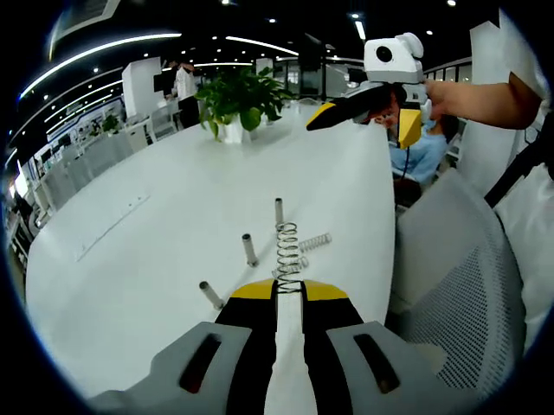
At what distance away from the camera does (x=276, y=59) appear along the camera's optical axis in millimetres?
4594

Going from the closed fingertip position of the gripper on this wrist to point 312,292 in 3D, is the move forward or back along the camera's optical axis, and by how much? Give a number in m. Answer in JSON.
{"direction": "back", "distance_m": 0.024}

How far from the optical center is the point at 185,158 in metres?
0.59

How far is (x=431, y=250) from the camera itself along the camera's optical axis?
0.20m

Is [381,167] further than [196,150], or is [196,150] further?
[196,150]

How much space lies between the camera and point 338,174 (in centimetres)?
47.3

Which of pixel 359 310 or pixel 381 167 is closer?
pixel 359 310

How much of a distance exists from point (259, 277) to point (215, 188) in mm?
263

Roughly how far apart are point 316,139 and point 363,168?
272 millimetres

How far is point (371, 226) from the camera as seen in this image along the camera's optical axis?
0.32 metres

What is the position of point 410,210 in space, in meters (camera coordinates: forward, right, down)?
(0.293, 0.244, 0.016)

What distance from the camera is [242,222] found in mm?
329

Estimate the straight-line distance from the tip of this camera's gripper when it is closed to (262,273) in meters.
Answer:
0.14

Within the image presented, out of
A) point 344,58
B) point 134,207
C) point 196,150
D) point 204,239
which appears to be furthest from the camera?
point 344,58

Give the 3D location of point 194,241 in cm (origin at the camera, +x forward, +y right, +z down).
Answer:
(28.8, -15.7, 6.9)

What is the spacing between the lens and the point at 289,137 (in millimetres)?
723

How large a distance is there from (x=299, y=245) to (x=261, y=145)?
0.47m

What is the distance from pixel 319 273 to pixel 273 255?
0.248 ft

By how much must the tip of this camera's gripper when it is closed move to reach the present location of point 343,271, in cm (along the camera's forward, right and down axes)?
(12.8, 8.2, 4.3)

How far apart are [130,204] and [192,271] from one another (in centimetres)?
33.0

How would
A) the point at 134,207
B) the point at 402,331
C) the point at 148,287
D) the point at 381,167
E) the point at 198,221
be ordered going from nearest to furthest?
the point at 402,331
the point at 148,287
the point at 198,221
the point at 134,207
the point at 381,167

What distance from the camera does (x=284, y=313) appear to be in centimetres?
19.7

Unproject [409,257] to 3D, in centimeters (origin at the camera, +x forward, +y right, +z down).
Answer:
(24.3, 20.9, 9.1)

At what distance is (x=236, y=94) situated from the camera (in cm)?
52.6

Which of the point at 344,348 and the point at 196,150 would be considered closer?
the point at 344,348

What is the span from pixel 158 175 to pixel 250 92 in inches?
16.16

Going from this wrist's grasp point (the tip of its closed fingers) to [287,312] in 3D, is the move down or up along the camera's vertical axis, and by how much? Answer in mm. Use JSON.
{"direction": "down", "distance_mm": 78}
